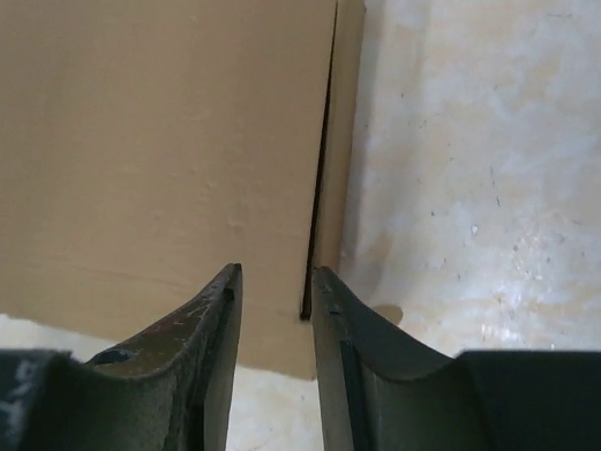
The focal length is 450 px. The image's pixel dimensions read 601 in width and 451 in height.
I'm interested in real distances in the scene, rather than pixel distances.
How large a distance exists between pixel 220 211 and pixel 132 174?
58 millimetres

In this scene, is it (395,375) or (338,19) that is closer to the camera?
(395,375)

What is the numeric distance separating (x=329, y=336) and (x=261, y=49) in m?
0.17

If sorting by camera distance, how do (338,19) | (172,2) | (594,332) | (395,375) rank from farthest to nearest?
(594,332) → (172,2) → (338,19) → (395,375)

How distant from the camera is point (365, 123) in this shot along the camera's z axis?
11.30 inches

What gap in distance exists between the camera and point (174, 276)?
0.809ft

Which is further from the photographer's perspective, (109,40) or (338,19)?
(109,40)

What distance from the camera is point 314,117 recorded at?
0.738ft

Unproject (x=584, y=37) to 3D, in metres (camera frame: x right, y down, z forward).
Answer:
(0.157, -0.104, 0.251)

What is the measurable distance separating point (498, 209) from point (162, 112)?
0.20m

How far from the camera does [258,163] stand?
0.23m

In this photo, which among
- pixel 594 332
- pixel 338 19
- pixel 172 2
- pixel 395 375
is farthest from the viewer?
pixel 594 332

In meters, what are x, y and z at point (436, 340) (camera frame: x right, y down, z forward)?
(0.087, 0.074, 0.293)

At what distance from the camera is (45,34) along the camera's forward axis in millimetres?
263

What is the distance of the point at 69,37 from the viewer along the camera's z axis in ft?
0.85

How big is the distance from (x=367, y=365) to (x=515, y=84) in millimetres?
246

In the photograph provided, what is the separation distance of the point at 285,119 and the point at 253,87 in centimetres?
2.5

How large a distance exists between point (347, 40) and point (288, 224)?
10.1cm

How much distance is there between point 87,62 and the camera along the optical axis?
0.26 m

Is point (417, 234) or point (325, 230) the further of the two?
point (417, 234)

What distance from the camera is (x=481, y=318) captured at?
285 mm

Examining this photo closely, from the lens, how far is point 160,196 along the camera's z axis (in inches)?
9.72

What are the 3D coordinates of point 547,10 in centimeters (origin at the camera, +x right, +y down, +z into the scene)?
(13.8, -12.0, 25.4)
